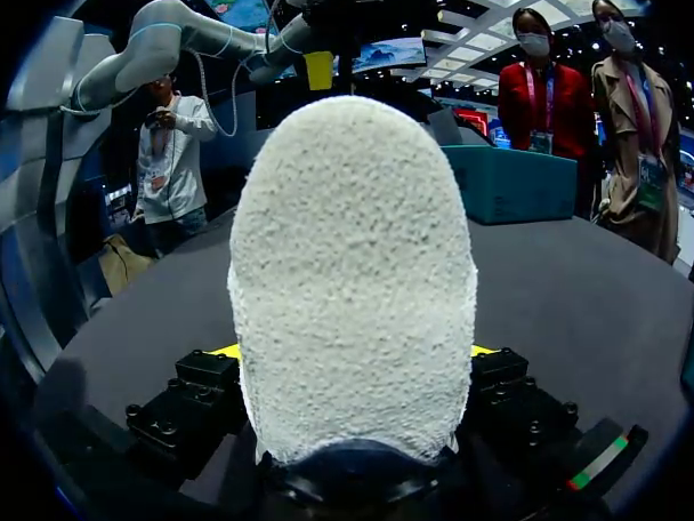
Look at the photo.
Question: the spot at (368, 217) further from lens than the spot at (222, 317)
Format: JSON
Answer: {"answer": false}

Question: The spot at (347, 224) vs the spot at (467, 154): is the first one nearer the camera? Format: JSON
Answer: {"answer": true}

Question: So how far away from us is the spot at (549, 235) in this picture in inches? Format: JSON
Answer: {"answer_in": 12.2}

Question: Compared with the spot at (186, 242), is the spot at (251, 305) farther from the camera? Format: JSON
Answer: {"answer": false}

